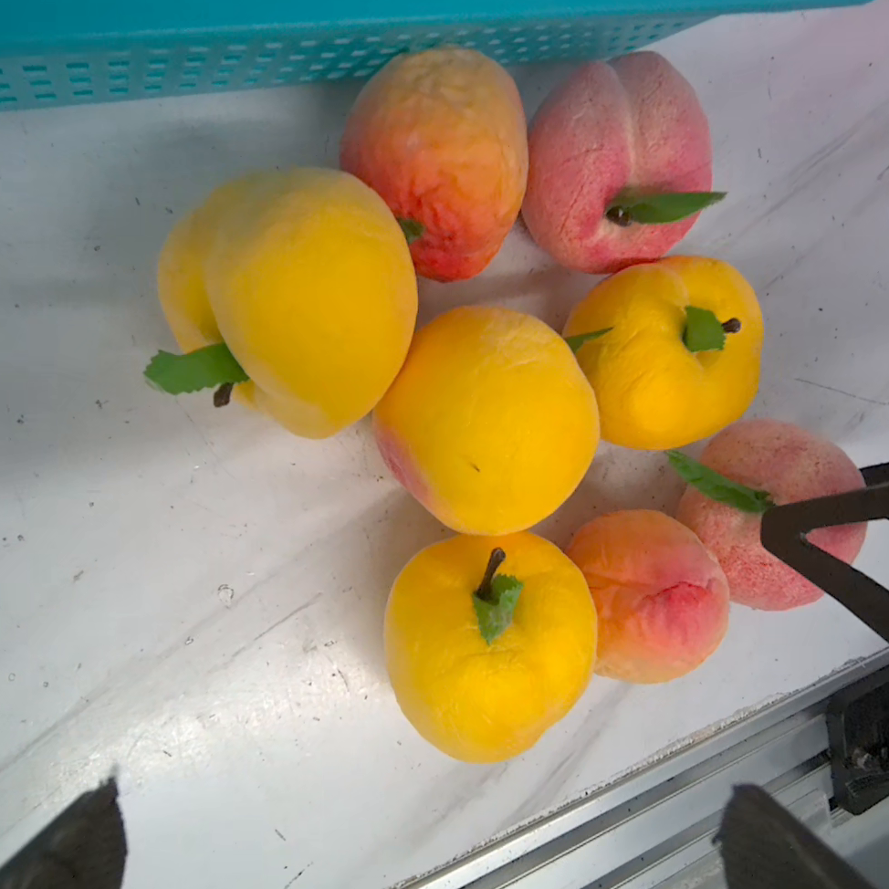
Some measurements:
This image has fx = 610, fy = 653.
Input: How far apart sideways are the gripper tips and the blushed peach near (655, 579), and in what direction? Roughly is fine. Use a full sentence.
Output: Taken left-right from the claw, the blushed peach near (655, 579) is located 10 centimeters right.
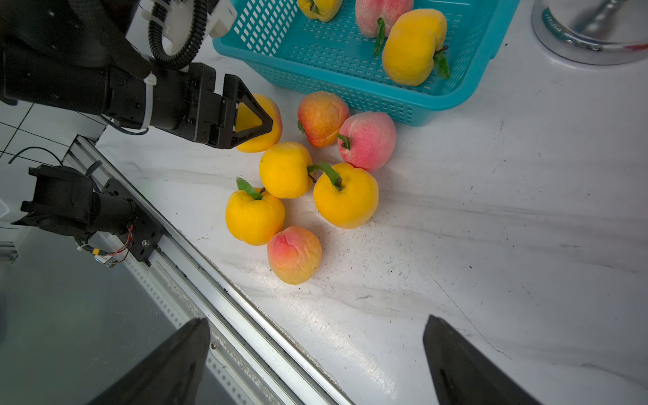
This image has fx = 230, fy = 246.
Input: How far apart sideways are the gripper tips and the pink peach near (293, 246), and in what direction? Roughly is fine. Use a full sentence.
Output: Taken left-right from the claw, the pink peach near (293, 246) is located 3 centimeters left.
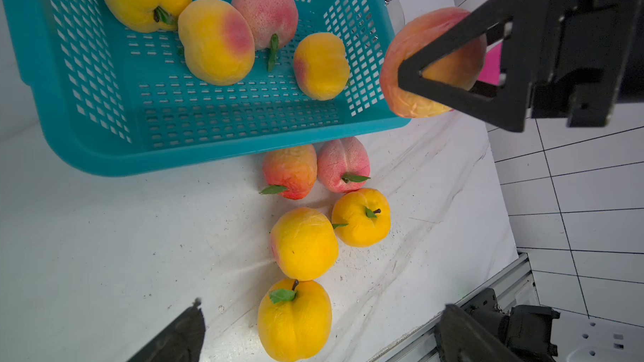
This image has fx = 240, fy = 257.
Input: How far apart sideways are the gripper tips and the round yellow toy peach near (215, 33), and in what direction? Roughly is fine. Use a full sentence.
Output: Taken left-right from the claw, the round yellow toy peach near (215, 33) is located 10 centimeters left.
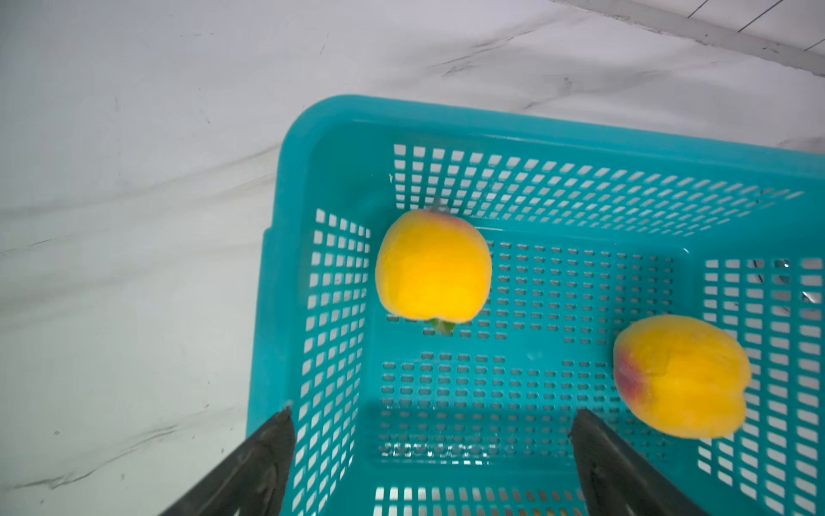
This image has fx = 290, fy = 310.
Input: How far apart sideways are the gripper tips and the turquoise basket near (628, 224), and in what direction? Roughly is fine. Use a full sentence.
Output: Taken left-right from the claw, the turquoise basket near (628, 224) is located 16 centimeters right.
